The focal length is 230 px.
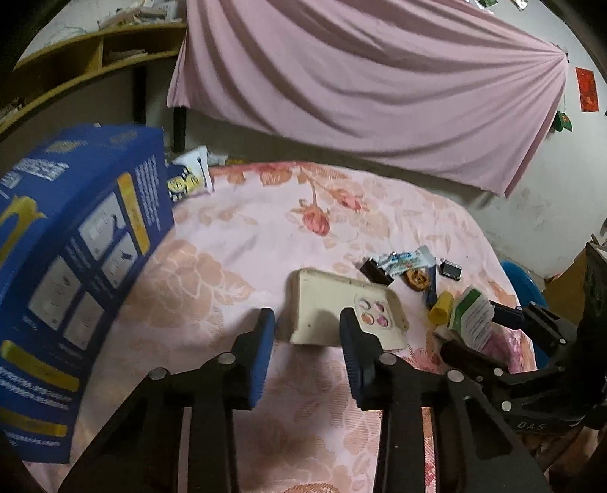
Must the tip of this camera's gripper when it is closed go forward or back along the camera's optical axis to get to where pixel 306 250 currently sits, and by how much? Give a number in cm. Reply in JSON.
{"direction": "forward", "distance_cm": 3.5}

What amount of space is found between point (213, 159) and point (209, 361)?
3.891 ft

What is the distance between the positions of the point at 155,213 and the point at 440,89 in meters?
1.10

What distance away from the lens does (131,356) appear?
8.5 cm

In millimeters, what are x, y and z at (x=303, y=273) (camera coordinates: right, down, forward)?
(-1, 11, 147)

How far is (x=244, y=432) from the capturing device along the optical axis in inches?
3.16

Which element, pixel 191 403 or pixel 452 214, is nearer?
pixel 191 403

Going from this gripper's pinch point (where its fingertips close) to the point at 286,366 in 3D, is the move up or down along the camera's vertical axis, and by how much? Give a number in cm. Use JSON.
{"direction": "down", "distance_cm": 2.1}

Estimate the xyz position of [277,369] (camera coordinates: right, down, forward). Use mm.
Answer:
(-13, 56, 106)

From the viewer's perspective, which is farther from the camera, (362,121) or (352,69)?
(362,121)

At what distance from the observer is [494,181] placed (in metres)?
0.88

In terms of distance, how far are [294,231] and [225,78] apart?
35.33 inches

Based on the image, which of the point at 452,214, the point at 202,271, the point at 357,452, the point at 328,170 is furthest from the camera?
the point at 452,214

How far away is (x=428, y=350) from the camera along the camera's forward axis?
0.13 metres

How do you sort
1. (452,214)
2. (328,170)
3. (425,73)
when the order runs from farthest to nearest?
(425,73), (452,214), (328,170)

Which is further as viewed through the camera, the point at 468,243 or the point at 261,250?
the point at 468,243

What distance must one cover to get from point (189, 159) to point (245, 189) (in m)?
0.06

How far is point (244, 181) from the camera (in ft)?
0.69

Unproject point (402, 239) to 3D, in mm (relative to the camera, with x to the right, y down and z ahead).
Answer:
(104, -17, 233)

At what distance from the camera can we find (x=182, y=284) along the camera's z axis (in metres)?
0.12

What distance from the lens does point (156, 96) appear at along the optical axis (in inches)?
31.50

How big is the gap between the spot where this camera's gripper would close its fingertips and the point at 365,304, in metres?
0.04

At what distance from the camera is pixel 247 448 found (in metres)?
0.08

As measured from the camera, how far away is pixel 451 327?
0.14m

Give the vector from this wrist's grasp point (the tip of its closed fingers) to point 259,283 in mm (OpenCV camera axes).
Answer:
(-26, -19, 5)

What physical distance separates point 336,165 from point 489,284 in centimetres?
100.7

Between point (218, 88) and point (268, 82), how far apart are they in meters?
0.21
